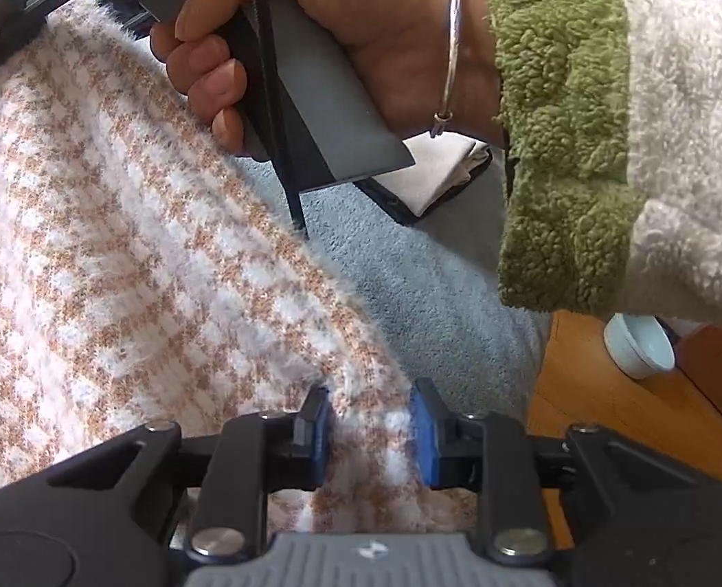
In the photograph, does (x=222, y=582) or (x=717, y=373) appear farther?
(x=717, y=373)

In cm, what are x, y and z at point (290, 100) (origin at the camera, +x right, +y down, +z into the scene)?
(-2.6, -7.1, 17.9)

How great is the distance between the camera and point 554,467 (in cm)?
9.2

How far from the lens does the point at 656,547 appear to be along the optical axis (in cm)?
5.5

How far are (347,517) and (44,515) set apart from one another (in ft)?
0.343

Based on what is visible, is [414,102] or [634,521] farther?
[414,102]

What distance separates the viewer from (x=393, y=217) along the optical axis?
42.8cm

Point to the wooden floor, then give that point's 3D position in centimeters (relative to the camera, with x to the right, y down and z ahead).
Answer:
[607,399], at (91.7, 40.1, 173.8)

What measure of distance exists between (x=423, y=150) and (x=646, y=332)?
1.924 meters

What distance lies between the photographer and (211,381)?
0.161 meters

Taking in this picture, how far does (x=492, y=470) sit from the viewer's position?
0.269 feet

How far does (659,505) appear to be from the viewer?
63 mm

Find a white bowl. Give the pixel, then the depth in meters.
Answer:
(641, 346), 1.883 meters

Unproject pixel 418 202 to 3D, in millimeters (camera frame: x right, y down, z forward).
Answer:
(48, -76, 426)

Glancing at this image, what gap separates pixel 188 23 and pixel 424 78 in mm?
95

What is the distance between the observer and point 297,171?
0.185m

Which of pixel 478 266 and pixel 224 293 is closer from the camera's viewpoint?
pixel 224 293

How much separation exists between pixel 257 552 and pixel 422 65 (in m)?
0.170

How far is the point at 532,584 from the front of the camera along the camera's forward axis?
0.054 meters

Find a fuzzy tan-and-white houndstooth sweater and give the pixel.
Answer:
(22,229)
